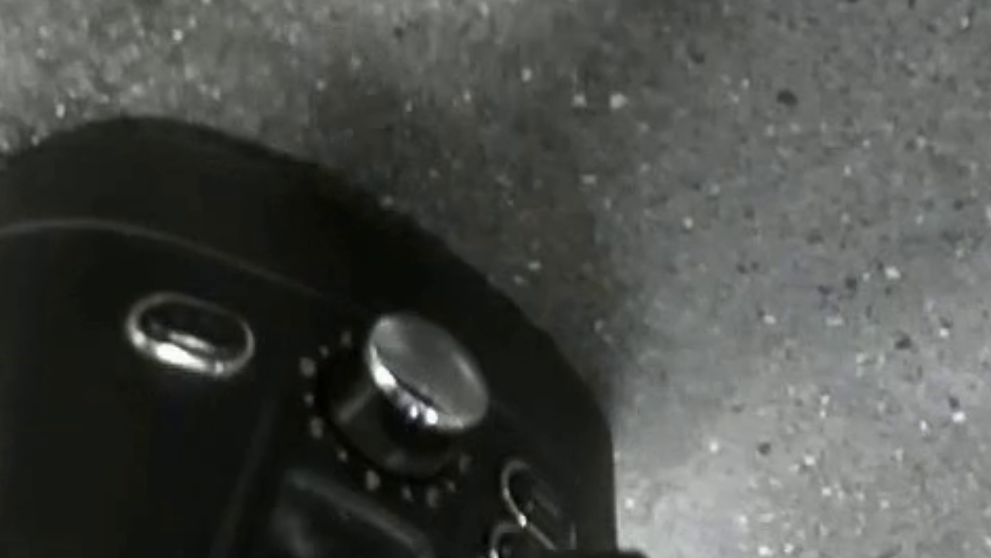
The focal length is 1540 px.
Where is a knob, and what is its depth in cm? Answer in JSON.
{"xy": [411, 390], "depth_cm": 27.0}
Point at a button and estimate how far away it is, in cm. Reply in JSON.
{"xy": [186, 331], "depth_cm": 26.4}
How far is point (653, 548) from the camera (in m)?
0.361
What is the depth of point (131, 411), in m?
0.251
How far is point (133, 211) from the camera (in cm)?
27.8
